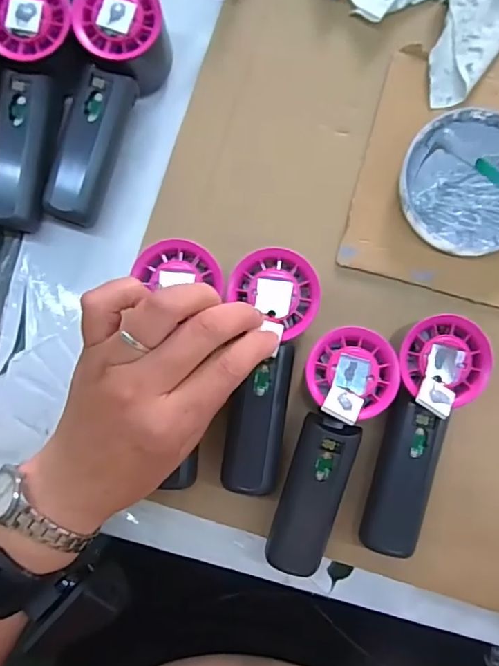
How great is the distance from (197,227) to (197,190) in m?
0.028

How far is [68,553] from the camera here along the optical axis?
29.2 centimetres

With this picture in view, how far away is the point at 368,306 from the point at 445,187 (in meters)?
0.102

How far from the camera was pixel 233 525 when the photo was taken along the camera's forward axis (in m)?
0.354

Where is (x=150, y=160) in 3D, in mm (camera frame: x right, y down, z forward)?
(-73, -127, 391)

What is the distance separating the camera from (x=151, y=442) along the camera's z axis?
25.0 centimetres

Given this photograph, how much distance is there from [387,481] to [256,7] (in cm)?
35.7

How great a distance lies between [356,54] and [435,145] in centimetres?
9.3

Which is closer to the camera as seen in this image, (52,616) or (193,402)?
(193,402)

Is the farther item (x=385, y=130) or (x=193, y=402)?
(x=385, y=130)

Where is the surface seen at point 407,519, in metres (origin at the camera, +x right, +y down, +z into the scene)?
(0.102, 0.120, 0.321)

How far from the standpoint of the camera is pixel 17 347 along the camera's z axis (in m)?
0.369

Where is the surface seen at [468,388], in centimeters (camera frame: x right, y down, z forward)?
(13.5, 3.4, 31.0)

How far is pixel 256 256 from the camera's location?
0.319m

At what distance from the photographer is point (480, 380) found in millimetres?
309

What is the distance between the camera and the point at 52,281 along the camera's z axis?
0.376m

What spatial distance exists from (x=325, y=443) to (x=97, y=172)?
0.774ft

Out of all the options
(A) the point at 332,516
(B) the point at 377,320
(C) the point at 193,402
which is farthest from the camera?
(B) the point at 377,320

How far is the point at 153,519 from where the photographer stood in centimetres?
35.0

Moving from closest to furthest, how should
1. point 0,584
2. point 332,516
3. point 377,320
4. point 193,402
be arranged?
point 193,402 < point 0,584 < point 332,516 < point 377,320

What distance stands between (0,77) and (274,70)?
0.189 meters

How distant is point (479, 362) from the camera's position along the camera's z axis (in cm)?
31.1
